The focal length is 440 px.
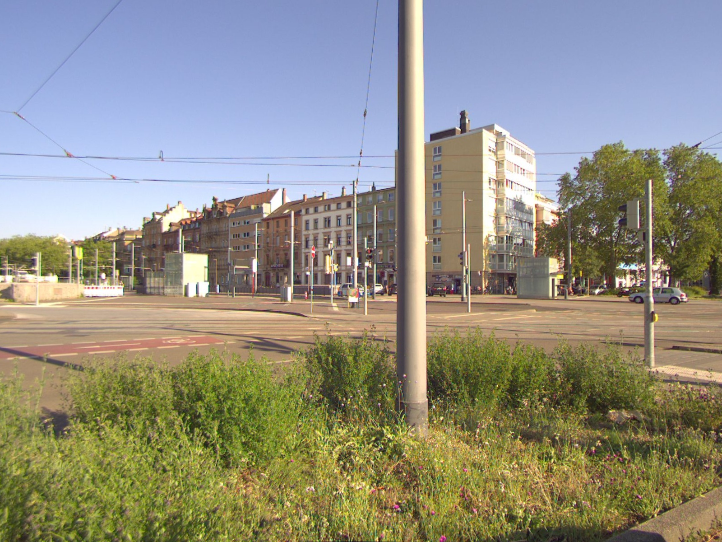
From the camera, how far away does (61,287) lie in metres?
37.5

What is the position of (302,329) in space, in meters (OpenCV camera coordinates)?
(-1.78, 1.72, 13.46)

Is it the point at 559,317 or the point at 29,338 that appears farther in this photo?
the point at 559,317

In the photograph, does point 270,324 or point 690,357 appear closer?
point 690,357

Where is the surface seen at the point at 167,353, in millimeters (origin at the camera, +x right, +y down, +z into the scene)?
(-4033, 1649, 9202)

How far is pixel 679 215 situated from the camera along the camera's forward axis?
62.8 metres

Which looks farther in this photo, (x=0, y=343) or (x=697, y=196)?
(x=697, y=196)

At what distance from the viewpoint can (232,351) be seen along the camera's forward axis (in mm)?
9575

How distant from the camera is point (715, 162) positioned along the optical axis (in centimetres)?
6709

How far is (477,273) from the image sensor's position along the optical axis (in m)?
64.0

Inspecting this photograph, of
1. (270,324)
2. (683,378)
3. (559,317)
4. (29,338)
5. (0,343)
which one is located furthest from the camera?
(559,317)

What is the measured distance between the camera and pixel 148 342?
35.9 ft

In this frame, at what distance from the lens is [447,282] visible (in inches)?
2644

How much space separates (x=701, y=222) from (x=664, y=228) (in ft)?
17.6

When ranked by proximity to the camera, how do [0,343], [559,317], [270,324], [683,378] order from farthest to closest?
[559,317], [270,324], [0,343], [683,378]

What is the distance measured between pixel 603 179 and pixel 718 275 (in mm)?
22813

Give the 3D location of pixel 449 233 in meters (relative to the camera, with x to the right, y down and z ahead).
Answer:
(13.26, -5.43, 66.88)

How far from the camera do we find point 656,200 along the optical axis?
56832mm

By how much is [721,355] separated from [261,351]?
974 cm

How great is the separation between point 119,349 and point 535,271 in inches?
1780

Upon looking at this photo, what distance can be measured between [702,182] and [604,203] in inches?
581

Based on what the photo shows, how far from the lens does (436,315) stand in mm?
19365

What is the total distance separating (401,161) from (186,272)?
43542 millimetres
